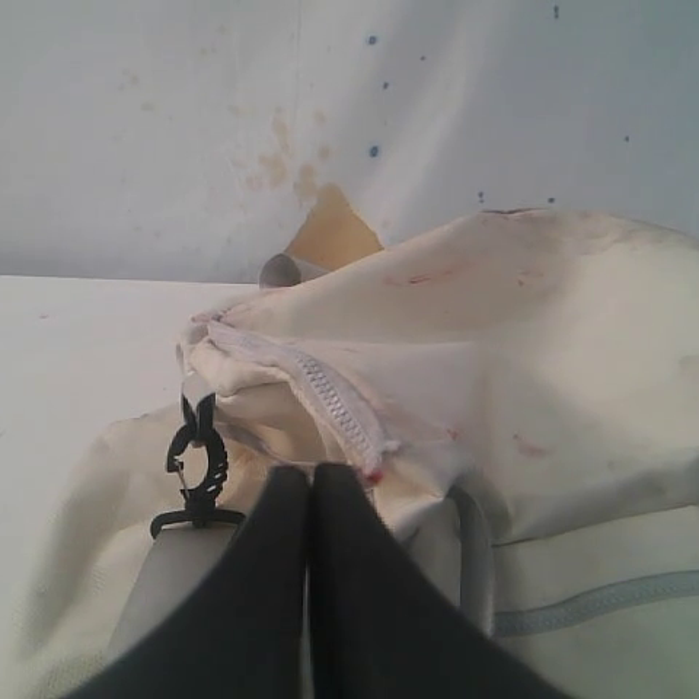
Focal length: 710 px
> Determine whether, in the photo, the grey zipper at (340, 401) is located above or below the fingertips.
above
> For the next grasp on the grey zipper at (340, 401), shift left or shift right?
right
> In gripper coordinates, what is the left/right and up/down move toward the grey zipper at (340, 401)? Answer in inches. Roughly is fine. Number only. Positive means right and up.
[1, -2]
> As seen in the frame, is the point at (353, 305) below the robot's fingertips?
no
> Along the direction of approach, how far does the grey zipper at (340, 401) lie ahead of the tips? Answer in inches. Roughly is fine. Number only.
6
